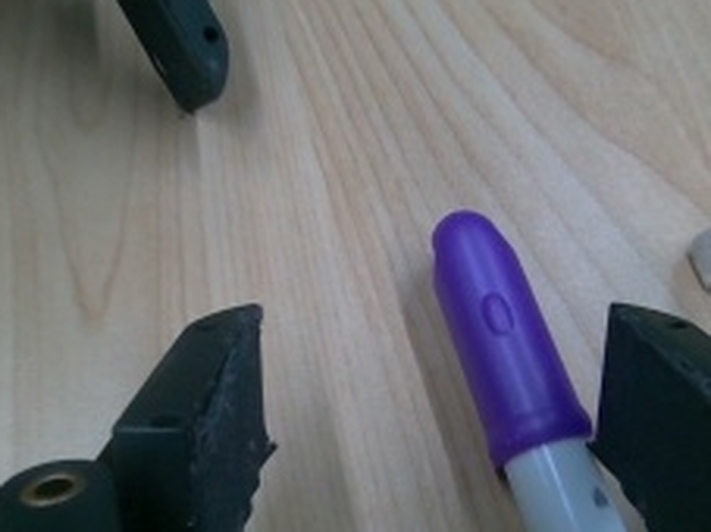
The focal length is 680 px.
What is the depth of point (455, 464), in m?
0.118
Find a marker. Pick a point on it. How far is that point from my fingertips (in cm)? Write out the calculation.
Where the fingertips would meet: at (428, 346), depth ≈ 11.2 cm
Marker: at (534, 417), depth ≈ 10.7 cm
Forward = object depth − fingertip depth = 10.7 − 11.2 = -0.5 cm
Right of the fingertips ≈ 1.6 cm
Down from the fingertips ≈ 1.1 cm
Distance = √(forward² + right² + down²) = √((-0.5)² + 1.6² + 1.1²) = 2.0 cm
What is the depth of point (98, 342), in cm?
12.5
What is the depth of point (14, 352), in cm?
12.4
